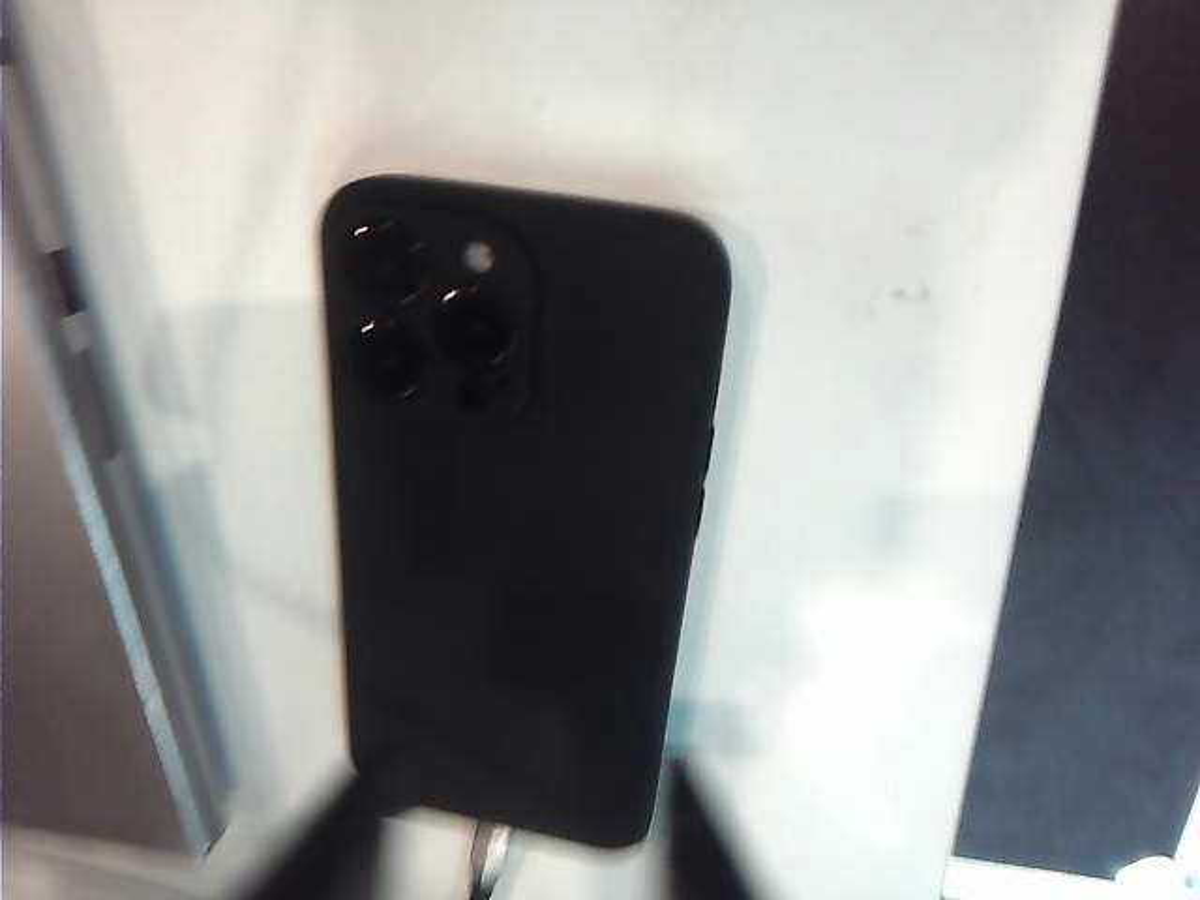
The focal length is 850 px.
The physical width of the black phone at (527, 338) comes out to 8 centimeters.
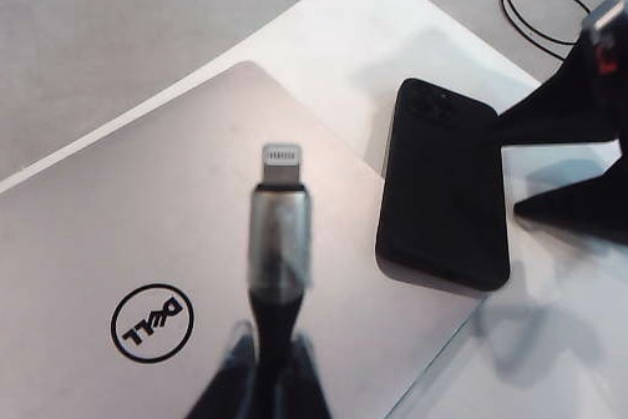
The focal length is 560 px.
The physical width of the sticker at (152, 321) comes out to 4 centimeters.
